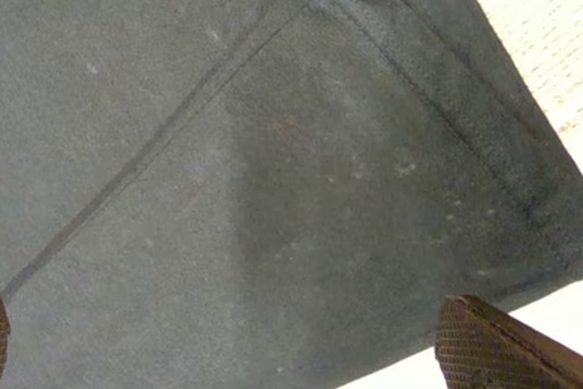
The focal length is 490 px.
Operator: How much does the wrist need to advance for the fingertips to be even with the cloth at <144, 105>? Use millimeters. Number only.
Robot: 129
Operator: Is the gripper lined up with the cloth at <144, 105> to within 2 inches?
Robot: yes
